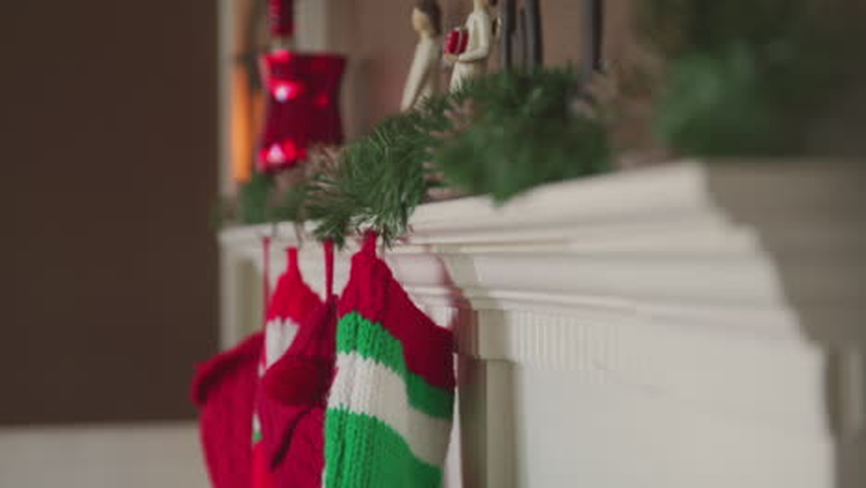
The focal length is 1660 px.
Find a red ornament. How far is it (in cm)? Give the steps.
Position in the image: (300, 106)
Edges: (280, 169), (315, 54)
Apparent size = sqrt((315 - 280)^2 + (169 - 54)^2) = 120 px
True size ≈ 19.0 cm
Distance from the camera = focal length * true size / apparent size = 1660 * 19.0 / 120 = 262.8 cm
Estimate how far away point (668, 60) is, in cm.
124.0
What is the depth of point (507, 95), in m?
1.45
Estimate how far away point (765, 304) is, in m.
1.23
